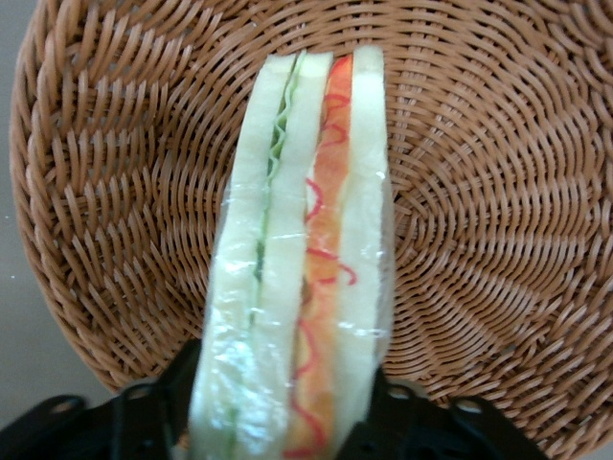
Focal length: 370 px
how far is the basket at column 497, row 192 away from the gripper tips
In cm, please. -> 12.6 centimetres.
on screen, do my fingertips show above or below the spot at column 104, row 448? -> Above.
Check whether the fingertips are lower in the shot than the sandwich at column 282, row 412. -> No.
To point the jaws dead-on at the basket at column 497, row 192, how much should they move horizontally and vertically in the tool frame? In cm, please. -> 10.3 centimetres to the right, 7.0 centimetres up.
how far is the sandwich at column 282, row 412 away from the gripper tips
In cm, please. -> 5.7 centimetres.
